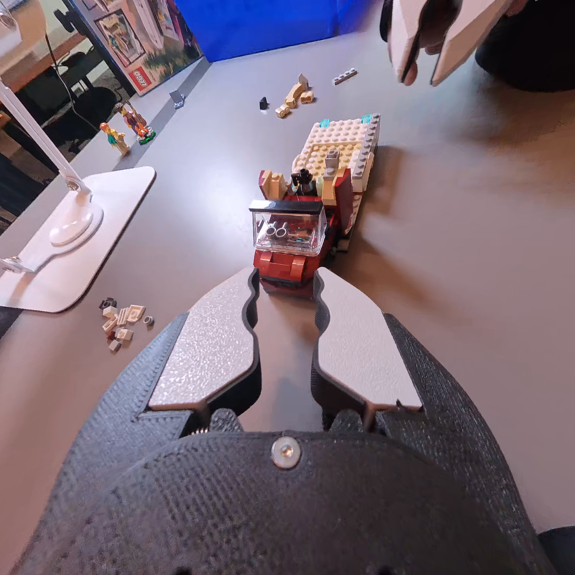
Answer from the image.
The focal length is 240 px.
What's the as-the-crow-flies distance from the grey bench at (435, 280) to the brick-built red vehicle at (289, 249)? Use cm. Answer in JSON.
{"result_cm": 10.1}
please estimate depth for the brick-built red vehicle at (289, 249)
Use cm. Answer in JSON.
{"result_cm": 15.5}
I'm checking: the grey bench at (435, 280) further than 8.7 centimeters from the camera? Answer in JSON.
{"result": true}
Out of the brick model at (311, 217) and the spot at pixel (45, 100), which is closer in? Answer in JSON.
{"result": "brick model at (311, 217)"}
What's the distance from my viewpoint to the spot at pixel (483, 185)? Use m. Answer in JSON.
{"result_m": 0.185}
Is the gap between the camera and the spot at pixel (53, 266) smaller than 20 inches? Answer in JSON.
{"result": true}
